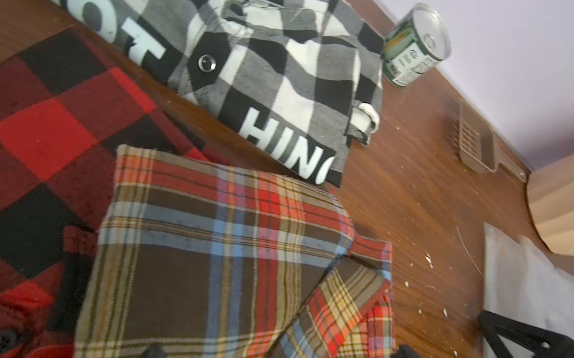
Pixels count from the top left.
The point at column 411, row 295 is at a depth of 318 mm.
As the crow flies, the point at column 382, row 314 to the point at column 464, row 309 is 192 mm.
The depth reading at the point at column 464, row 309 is 359 mm.
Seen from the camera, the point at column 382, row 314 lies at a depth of 237 mm.
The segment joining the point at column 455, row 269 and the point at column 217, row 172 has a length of 341 mm.
